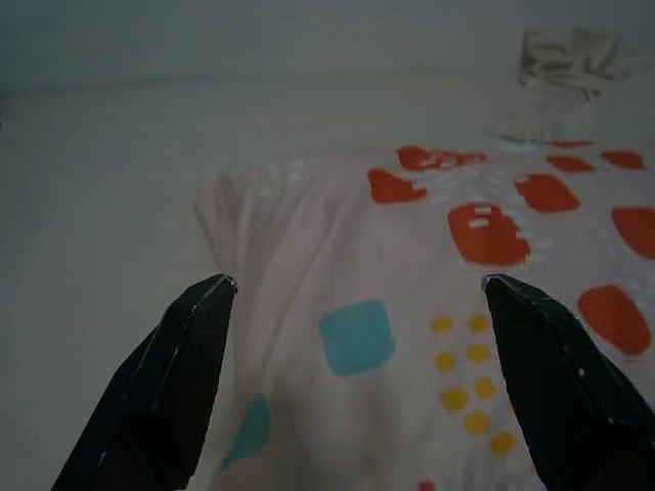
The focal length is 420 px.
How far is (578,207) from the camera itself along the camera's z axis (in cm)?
38.1

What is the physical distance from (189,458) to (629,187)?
1.559ft

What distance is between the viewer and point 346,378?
0.908 ft

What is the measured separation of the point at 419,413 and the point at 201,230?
39.4cm

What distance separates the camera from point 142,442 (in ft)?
0.222

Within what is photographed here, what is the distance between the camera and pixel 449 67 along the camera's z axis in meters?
0.862

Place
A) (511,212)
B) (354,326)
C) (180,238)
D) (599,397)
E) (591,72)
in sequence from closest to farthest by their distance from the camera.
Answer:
(599,397) → (354,326) → (511,212) → (180,238) → (591,72)

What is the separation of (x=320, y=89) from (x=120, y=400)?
837 millimetres

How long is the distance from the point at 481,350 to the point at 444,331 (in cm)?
2.7

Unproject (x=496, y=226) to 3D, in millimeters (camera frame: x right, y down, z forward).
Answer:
(139, -14, 349)

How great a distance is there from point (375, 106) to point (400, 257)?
1.805 feet

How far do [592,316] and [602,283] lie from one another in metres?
0.035

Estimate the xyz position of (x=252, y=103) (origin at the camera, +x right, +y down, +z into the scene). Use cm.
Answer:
(-15.2, -27.1, 81.2)

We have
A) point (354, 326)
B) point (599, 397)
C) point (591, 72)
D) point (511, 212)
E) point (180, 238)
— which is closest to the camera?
point (599, 397)

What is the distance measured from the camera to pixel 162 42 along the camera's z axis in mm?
831

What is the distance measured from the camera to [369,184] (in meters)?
0.370

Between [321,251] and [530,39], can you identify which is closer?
[321,251]

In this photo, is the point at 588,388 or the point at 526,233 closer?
the point at 588,388

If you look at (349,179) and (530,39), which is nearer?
(349,179)

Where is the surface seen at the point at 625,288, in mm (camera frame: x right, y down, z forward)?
(233, 36, 329)

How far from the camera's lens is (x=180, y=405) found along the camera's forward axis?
2.94 inches

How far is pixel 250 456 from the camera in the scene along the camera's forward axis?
0.253 m

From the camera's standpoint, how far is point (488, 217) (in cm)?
35.4
